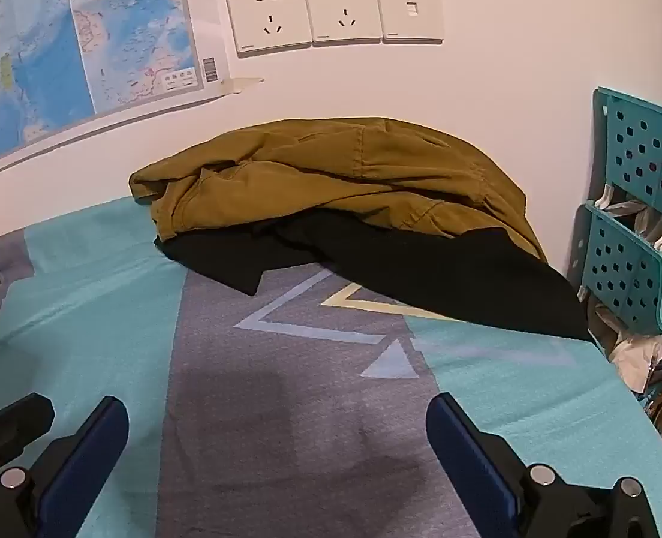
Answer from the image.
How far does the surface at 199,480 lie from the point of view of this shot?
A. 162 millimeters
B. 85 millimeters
A.
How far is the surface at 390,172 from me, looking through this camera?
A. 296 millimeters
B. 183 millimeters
A.
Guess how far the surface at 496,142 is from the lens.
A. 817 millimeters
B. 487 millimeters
B.
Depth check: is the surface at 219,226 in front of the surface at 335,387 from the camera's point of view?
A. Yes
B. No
B.
